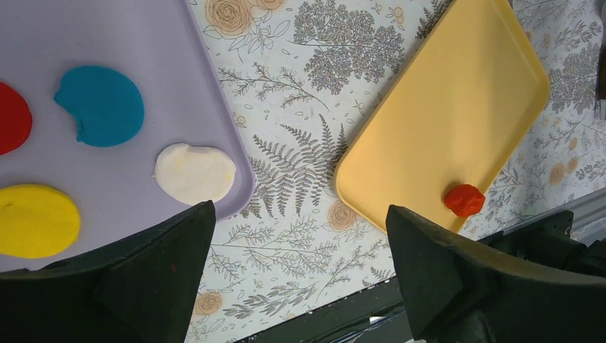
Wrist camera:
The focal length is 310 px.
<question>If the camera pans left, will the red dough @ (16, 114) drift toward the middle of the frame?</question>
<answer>yes</answer>
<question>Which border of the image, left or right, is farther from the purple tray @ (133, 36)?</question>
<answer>right</answer>
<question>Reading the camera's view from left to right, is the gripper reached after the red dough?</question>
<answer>yes</answer>
